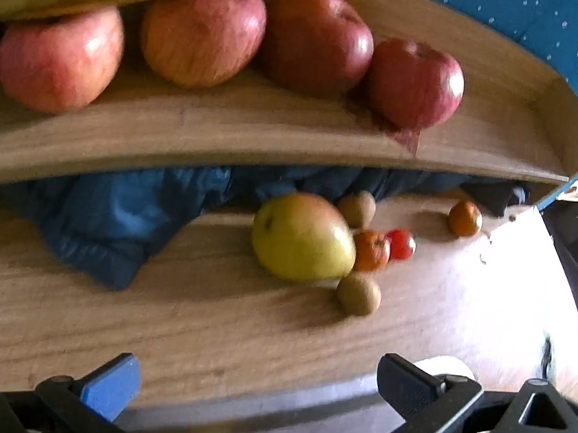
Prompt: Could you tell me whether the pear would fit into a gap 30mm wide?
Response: no

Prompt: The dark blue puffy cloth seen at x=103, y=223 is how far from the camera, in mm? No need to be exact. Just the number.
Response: 186

